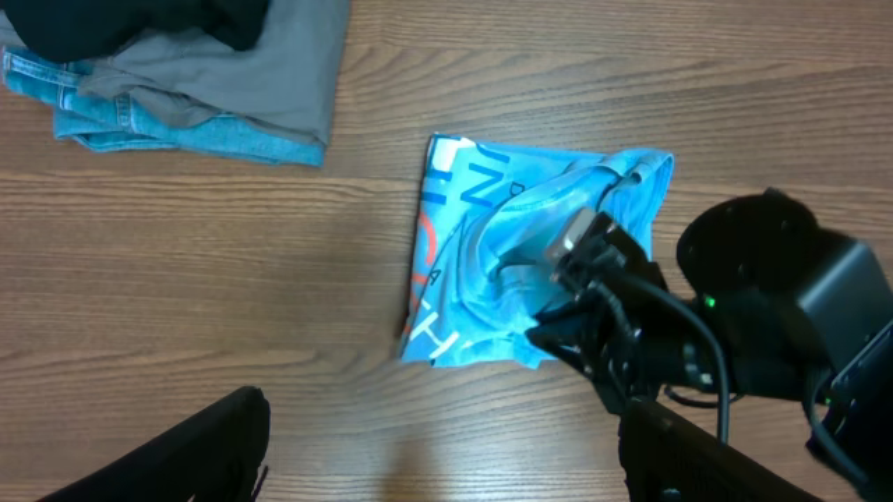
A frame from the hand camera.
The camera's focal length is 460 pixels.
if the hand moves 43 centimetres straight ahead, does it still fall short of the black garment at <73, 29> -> no
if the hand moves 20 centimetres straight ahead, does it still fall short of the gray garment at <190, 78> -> yes
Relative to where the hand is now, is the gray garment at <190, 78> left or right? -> Left, as far as I can tell.
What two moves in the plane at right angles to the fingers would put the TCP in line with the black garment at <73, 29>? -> Correction is 25.0 centimetres left and 7.4 centimetres up.
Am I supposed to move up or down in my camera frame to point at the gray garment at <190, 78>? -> Nudge it up.
